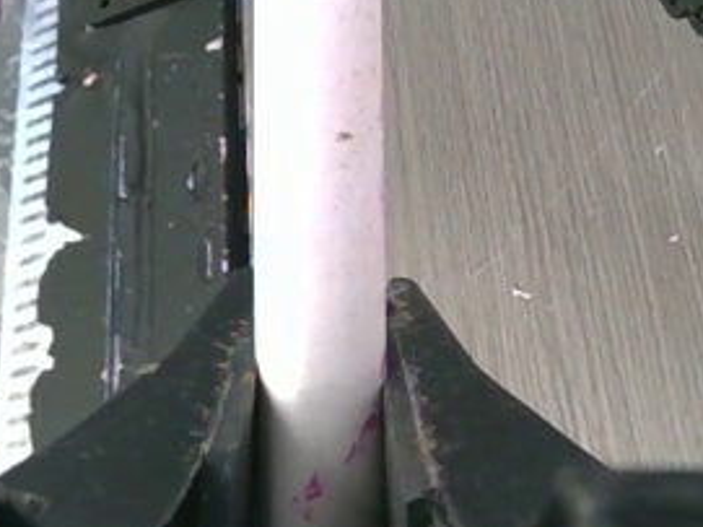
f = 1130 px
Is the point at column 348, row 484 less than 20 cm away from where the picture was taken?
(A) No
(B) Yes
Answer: (B)
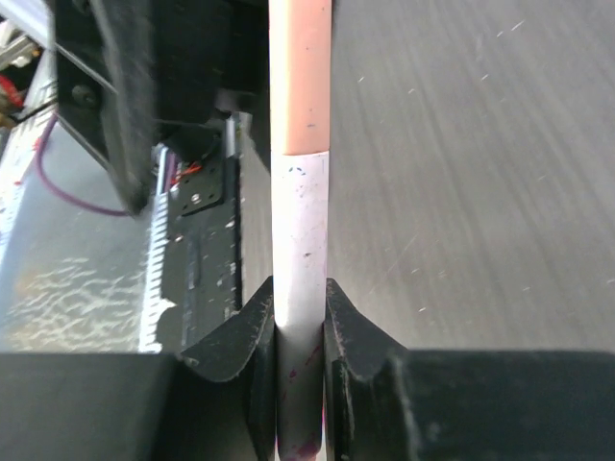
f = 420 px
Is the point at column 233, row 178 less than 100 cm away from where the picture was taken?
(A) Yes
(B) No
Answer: (A)
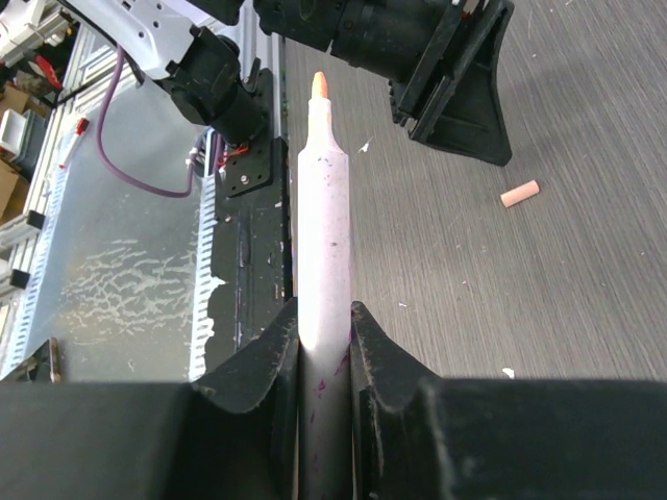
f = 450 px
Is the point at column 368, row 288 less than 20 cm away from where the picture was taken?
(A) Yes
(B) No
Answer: (B)
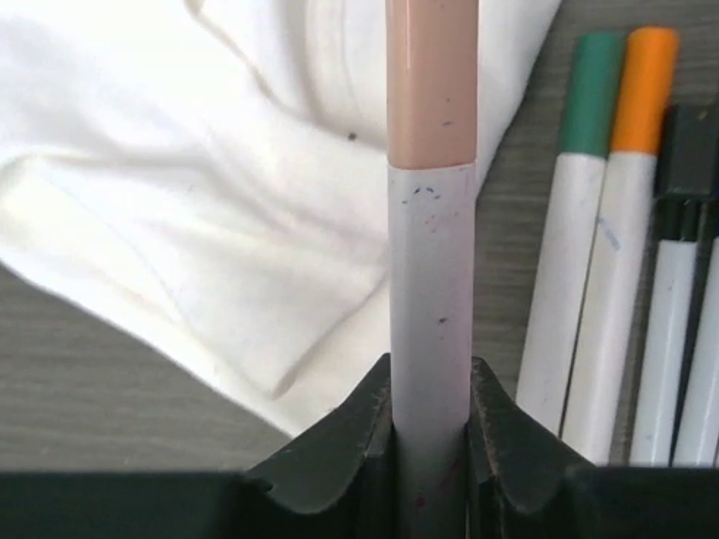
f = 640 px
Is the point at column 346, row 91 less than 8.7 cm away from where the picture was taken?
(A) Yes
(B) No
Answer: (B)
